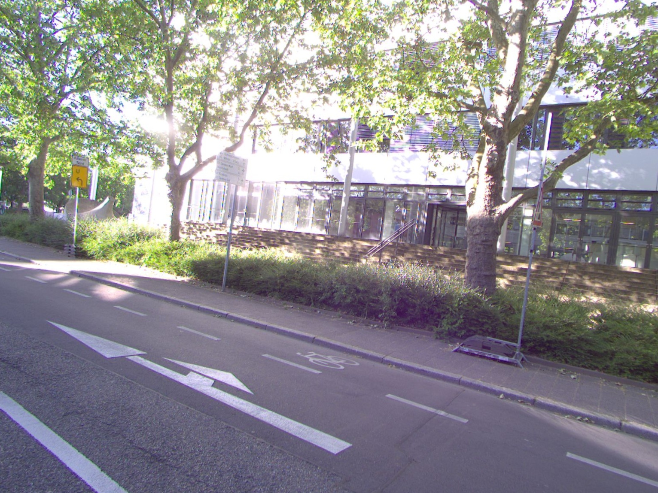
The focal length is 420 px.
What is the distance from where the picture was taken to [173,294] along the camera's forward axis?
10.5 metres

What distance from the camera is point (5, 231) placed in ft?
65.1

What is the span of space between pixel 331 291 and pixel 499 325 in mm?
3760

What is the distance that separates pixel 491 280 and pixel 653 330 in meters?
2.79

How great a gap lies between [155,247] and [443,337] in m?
9.98

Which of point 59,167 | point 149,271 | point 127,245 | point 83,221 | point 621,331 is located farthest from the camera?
point 59,167

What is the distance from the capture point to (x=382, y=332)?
27.5ft

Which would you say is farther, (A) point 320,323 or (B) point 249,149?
(B) point 249,149

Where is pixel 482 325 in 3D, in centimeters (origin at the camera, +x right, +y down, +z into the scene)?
(289, 144, 783)

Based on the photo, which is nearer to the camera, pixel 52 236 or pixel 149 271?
pixel 149 271

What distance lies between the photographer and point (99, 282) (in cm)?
1143

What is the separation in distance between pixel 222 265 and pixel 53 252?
8642 mm

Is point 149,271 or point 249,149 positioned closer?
point 149,271

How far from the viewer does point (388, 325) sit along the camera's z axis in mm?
8749

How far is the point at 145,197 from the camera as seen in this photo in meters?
36.7

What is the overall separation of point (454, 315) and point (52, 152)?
69.8 ft

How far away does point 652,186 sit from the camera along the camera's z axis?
54.7 feet

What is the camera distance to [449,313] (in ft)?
26.8

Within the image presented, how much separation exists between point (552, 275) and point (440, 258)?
13.3 ft

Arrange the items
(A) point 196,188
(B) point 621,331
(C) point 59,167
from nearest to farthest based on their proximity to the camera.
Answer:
(B) point 621,331
(C) point 59,167
(A) point 196,188

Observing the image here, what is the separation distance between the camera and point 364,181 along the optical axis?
24.4 m

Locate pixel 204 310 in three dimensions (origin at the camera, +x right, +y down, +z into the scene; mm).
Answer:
(-2638, 1305, 9126)

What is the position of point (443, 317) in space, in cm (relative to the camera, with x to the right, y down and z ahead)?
(225, 135, 819)
